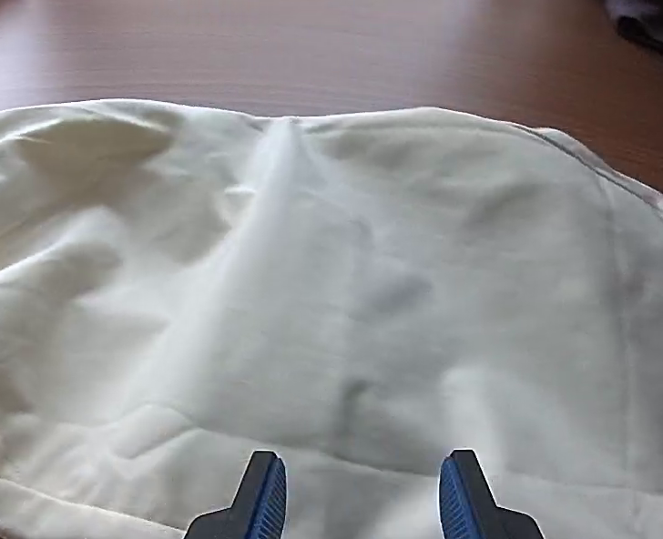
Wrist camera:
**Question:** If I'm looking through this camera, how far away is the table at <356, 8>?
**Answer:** 38.8 centimetres

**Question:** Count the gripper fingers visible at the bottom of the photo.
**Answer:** Two gripper fingers.

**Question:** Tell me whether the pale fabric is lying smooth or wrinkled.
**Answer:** The pale fabric is wrinkled.

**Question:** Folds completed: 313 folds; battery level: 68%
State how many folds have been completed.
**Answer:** 313 folds have been completed.

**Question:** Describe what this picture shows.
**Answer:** A pale, cream-coloured piece of fabric with seams lies on a brown wood-grain surface, with gripper fingers at the bottom edge and a bit of something dark in the top right corner.

